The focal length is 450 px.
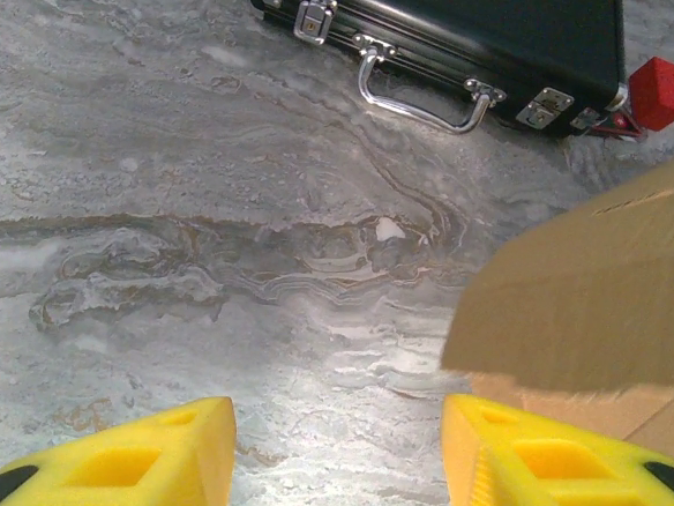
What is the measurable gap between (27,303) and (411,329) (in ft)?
0.756

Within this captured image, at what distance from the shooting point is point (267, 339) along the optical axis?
0.276 m

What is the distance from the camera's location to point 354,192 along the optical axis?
328 mm

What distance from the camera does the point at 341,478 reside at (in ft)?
0.855

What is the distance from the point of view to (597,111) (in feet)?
1.170

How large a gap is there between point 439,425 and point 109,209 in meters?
0.246

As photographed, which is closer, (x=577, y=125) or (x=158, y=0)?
(x=158, y=0)

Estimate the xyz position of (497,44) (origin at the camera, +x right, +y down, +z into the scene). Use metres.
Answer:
(0.118, -0.153, 0.330)

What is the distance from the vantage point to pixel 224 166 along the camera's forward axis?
30.7 centimetres

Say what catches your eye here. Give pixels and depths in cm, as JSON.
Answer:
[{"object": "handle", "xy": [417, 94], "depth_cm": 37.5}, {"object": "small red block", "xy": [656, 91], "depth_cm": 42.1}]

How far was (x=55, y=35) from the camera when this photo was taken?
307 millimetres

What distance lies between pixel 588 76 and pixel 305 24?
218 mm

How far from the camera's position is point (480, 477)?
70mm

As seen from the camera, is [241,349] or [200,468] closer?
[200,468]

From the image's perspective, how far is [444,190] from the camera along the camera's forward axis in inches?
13.76

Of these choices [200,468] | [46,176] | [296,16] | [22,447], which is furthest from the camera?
[296,16]

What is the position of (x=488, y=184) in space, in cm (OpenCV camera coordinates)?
(12.1, -5.5, 36.3)

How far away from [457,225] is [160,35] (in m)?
0.262
